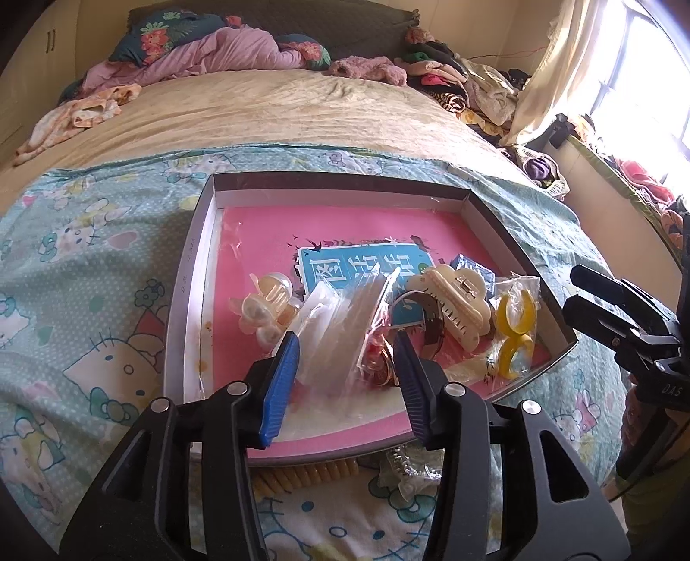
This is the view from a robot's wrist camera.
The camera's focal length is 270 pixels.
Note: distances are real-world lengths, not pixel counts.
Euclidean the spot at pixel 461,207–the spot at pixel 280,137: 29 centimetres
the spot at pixel 337,462 range from camera: 12 centimetres
farther item, the spot at pixel 461,207 vs the spot at pixel 438,71: the spot at pixel 438,71
the spot at pixel 552,263 depth: 29 centimetres
depth of the spot at pixel 342,307: 14 centimetres
camera range to the spot at pixel 280,137: 37 centimetres
